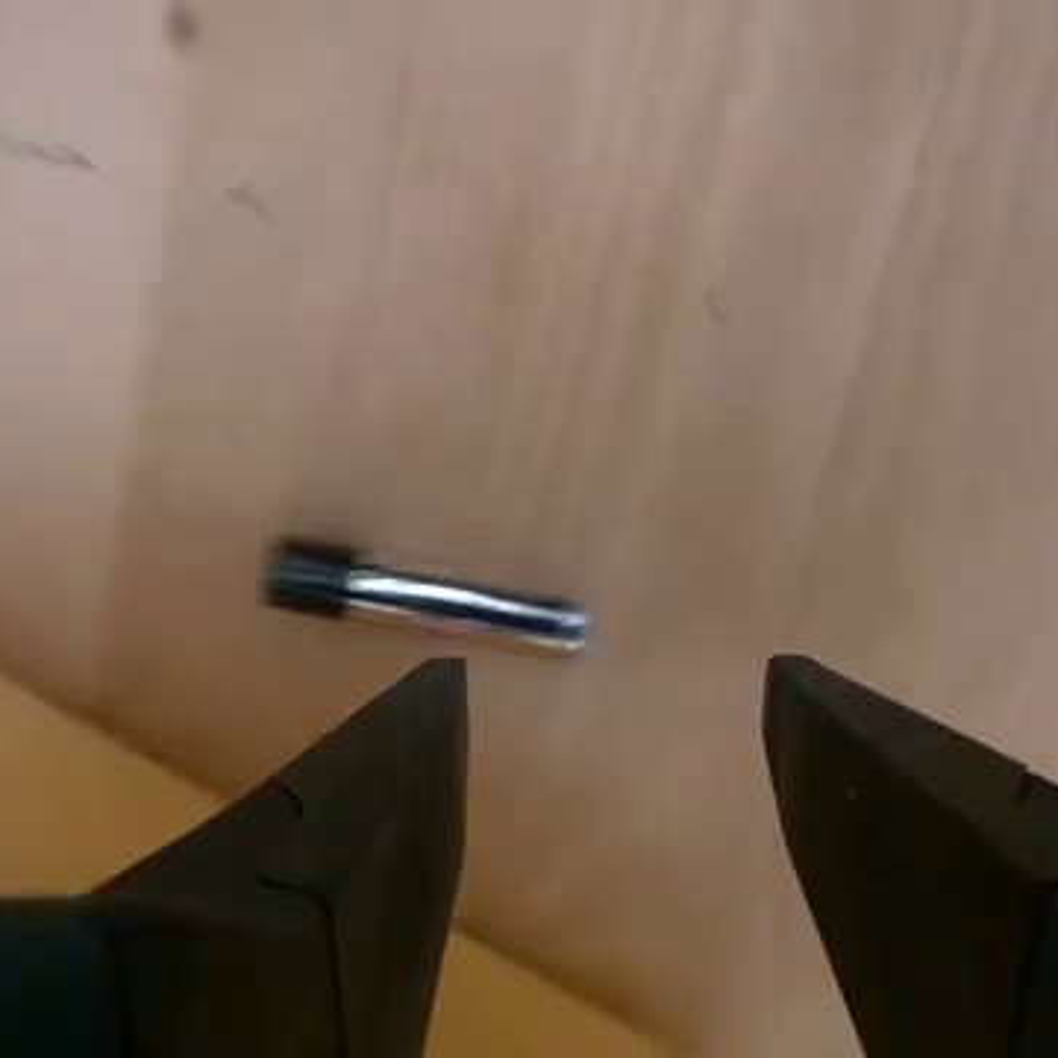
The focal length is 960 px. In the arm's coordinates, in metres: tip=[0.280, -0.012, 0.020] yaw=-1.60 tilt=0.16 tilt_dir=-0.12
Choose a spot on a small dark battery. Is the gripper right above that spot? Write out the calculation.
Small dark battery: pixel (324, 583)
Going straight down, the gripper lands at: (614, 636)
Gap right in the picture ≈ -0.040 m
Gap up in the picture ≈ 0.009 m
Picture right, in the arm's axes = (cos(yaw), sin(yaw)) = (cos(-1.60), sin(-1.60)) = (-0.029, -1.000)
Picture up, in the arm's axes = (-sin(yaw), cos(yaw)) = (1.000, -0.029)
Move = gap right × picture right + gap up × picture up = -0.040 × (-0.029, -1.000) + 0.009 × (1.000, -0.029) = (0.010, 0.040) m
Goal = tip + move = (0.280, -0.012) + (0.010, 0.040) = (0.290, 0.028) m
Distance to move = √(0.010² + 0.040²) = 0.041 m
Lined up (within 0.02 m)? 0.041 ≥ 0.02, so no
